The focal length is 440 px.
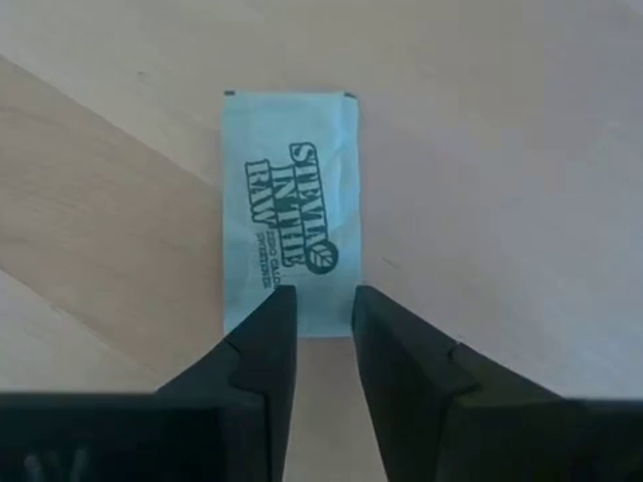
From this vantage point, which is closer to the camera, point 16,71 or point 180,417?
point 180,417

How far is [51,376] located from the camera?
10.3cm

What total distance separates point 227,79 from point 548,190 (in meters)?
0.084

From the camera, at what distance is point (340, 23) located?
0.358ft

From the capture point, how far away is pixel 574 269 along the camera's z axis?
0.108m

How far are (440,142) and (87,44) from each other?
0.094m

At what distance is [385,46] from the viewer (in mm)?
109

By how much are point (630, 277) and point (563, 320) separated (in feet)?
0.063

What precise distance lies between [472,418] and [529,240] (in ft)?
0.214

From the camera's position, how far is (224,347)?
6.9cm

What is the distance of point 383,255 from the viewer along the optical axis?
0.350 feet

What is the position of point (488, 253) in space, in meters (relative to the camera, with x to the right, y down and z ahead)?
(0.040, 0.003, 0.108)

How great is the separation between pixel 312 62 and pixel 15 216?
86 millimetres

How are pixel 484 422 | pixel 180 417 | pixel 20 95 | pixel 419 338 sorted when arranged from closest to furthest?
pixel 180 417 → pixel 484 422 → pixel 419 338 → pixel 20 95

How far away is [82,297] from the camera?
0.104 meters

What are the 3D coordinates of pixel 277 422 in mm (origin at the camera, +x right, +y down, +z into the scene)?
(-7, 28, 67)

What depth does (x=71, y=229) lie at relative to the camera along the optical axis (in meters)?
0.105

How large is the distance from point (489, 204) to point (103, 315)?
0.327 feet

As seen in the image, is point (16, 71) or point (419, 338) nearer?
point (419, 338)

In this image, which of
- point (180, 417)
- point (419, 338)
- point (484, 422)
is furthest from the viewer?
point (419, 338)

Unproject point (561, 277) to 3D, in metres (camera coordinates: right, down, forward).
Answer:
(0.058, 0.009, 0.108)

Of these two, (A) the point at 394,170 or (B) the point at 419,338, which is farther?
(A) the point at 394,170

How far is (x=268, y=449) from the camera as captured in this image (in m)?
0.057
